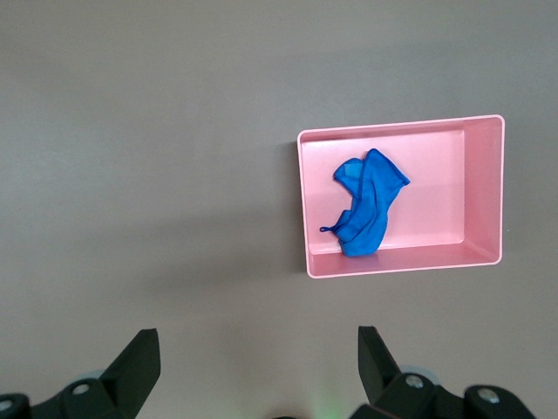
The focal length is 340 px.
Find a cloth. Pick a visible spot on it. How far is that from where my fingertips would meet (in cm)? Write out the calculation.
Where the fingertips would meet: pixel (258, 333), depth ≈ 16.4 cm
Cloth: pixel (375, 182), depth ≈ 60.6 cm
Ahead = object depth - fingertip depth = 60.6 - 16.4 = 44.2 cm
Right of the fingertips ≈ 18.0 cm
Down from the fingertips ≈ -11.0 cm
Straight-line distance = sqrt(ahead^2 + right^2 + down^2) = sqrt(44.2^2 + 18.0^2 + (-11.0)^2) = 49.0 cm
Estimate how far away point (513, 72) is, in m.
0.590
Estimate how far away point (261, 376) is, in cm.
70.2
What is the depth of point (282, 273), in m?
0.662
